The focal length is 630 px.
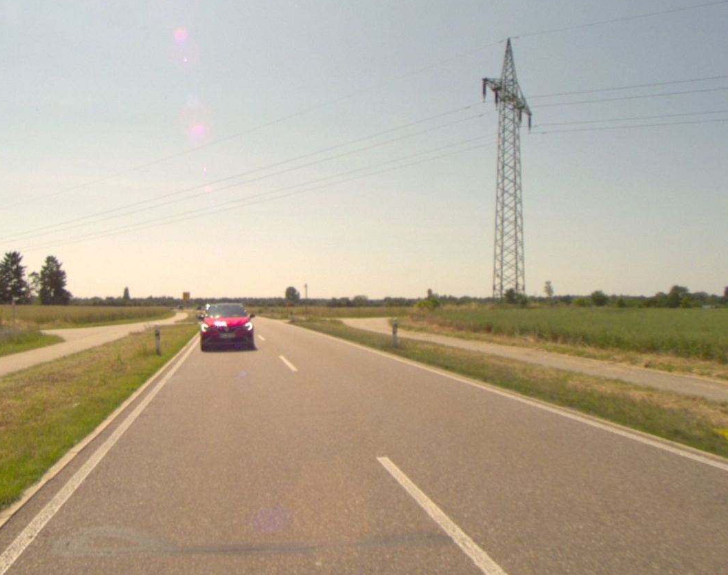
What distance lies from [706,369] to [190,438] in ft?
44.6

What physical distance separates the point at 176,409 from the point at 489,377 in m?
6.60

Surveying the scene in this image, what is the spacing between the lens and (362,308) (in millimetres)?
70100

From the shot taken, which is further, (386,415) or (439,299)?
(439,299)

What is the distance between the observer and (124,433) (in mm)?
7788

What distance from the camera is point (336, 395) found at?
11.0 metres

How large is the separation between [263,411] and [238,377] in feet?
15.3

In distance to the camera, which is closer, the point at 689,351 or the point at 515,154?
the point at 689,351

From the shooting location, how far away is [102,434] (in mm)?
7613

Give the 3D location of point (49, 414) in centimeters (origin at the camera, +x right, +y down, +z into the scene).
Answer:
(-495, 199, 899)

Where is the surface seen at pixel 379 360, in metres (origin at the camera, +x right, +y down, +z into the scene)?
(0.24, 1.96, 17.18)

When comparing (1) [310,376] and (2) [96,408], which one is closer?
(2) [96,408]

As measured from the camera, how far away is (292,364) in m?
16.3

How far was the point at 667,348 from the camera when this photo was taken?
63.3 feet

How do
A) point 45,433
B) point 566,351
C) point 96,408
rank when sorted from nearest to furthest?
point 45,433 → point 96,408 → point 566,351

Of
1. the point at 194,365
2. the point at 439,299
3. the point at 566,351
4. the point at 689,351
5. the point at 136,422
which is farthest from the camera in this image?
the point at 439,299

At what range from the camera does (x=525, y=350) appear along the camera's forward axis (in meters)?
22.7

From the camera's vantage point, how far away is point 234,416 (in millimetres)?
8972

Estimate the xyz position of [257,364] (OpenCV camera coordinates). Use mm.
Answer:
(-2937, 2043, 16400)

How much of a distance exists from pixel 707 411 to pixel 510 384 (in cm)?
298

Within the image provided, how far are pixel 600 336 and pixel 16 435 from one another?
18700mm

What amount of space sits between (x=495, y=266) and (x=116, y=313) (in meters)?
41.3

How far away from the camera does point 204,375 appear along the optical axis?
13965mm
